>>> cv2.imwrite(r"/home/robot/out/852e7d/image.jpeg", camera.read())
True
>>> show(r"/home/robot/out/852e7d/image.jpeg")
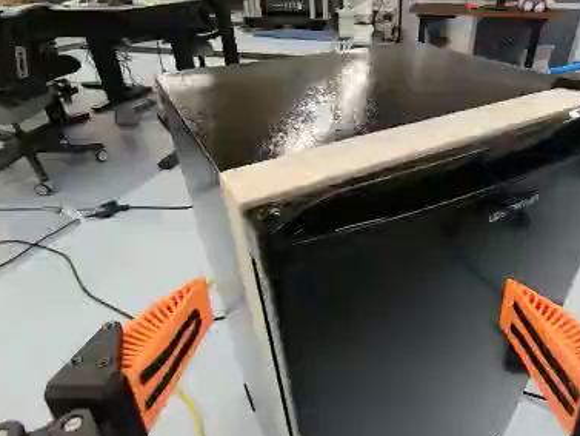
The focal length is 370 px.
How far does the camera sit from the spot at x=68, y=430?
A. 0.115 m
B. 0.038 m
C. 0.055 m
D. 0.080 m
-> A.
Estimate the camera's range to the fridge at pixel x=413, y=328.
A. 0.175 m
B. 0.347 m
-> B.
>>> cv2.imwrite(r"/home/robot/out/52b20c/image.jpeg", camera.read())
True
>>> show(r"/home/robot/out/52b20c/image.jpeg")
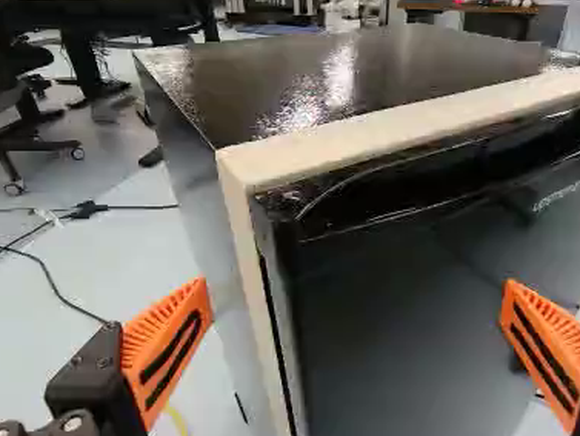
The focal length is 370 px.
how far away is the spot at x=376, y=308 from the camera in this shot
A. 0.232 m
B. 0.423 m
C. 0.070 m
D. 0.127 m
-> A.
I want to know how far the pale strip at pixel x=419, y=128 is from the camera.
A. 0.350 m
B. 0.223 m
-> B.
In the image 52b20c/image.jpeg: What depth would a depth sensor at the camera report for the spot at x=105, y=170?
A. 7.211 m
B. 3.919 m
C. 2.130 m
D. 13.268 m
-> C.
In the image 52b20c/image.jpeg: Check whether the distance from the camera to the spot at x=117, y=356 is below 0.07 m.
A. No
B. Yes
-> A.
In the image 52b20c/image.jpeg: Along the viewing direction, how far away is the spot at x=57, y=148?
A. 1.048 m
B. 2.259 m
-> B.
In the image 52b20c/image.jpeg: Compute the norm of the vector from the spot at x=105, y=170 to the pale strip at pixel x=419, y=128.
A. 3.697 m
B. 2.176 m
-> B.
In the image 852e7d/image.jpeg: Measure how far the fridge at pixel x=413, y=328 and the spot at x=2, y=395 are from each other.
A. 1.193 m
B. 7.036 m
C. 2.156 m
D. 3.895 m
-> A.
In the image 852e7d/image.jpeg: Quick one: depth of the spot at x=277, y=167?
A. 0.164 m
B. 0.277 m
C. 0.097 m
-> B.
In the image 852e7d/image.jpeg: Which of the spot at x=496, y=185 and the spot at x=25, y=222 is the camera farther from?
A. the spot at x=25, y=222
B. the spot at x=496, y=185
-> A.
